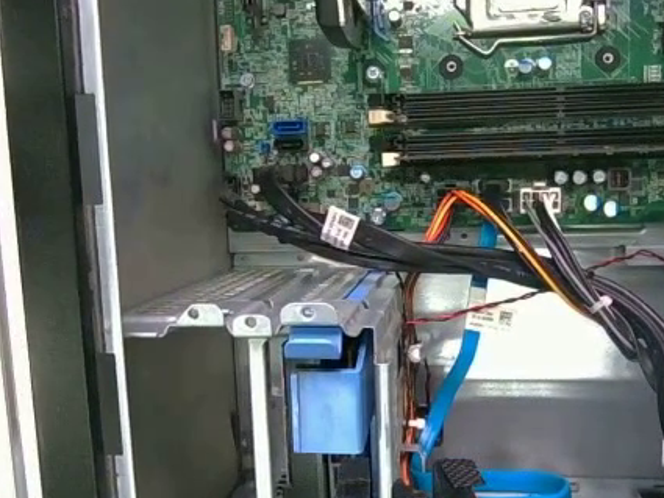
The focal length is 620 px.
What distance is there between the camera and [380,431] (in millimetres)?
199

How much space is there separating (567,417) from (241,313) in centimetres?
22.2

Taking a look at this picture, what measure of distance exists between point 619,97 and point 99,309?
0.246m

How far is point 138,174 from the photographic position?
0.240 meters

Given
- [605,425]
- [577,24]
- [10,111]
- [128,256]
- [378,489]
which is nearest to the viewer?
[10,111]

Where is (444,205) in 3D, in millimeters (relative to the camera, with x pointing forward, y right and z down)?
(279, 51, -20)

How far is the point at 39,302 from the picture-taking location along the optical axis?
0.184 m

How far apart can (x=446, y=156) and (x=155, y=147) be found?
5.25 inches

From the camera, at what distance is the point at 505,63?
0.301 meters

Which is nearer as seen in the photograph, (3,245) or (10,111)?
(10,111)

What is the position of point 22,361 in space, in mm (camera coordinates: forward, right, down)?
(395, -193, 70)

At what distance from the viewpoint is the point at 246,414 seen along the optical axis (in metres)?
0.358

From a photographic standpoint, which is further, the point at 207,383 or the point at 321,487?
the point at 207,383

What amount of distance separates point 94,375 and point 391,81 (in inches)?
7.95

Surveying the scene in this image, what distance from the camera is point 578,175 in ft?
0.950

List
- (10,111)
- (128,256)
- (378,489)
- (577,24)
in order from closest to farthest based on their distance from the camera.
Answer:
(10,111)
(378,489)
(128,256)
(577,24)

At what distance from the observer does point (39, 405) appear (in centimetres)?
18.8

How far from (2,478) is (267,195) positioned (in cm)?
28.1

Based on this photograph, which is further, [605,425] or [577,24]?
[605,425]

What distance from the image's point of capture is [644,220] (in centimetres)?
29.7

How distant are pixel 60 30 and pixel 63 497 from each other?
137mm

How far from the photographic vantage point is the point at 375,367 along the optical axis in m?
0.196

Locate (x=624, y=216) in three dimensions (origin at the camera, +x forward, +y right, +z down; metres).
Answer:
(0.297, 0.144, -0.016)
